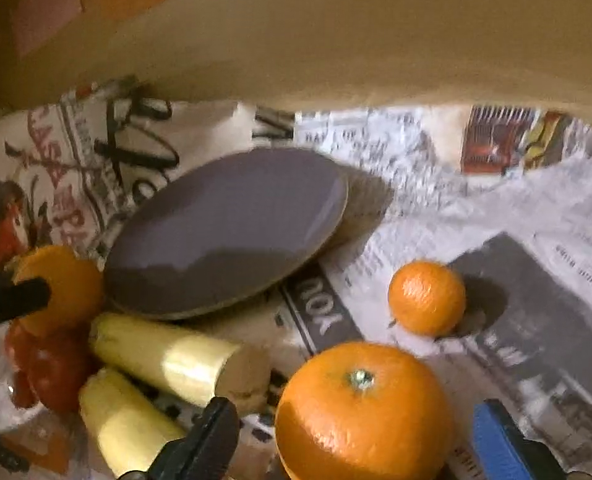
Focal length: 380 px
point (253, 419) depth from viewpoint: 0.163 metres
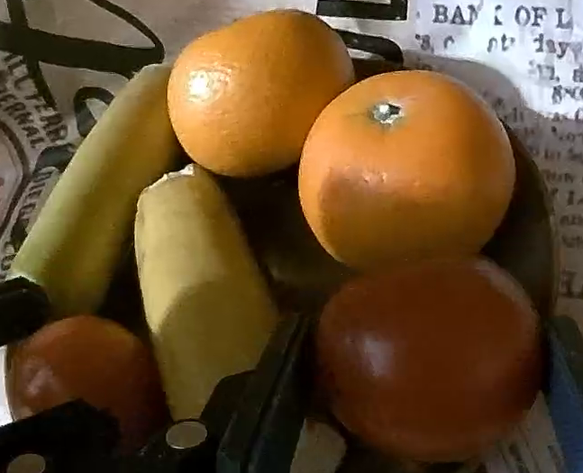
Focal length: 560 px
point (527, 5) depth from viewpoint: 0.211 metres
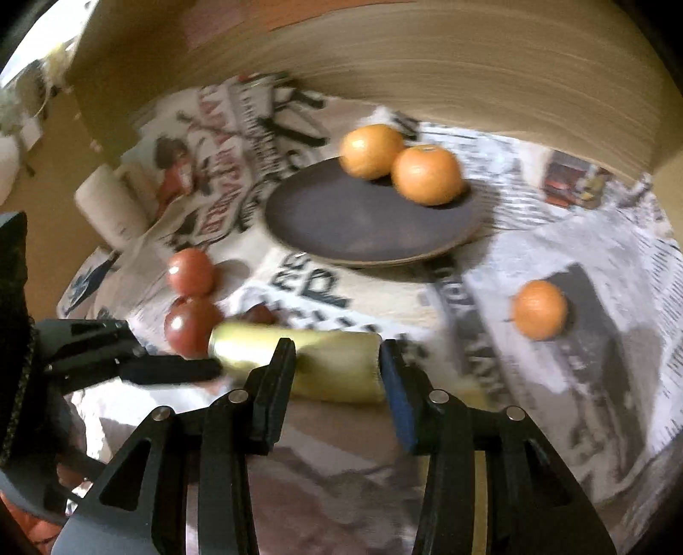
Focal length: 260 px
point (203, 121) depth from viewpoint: 0.270 metres
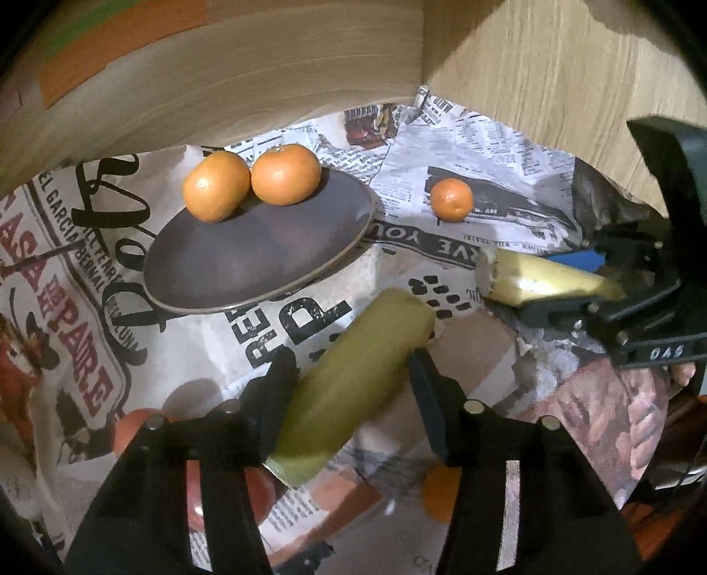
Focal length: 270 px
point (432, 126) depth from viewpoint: 0.373 metres
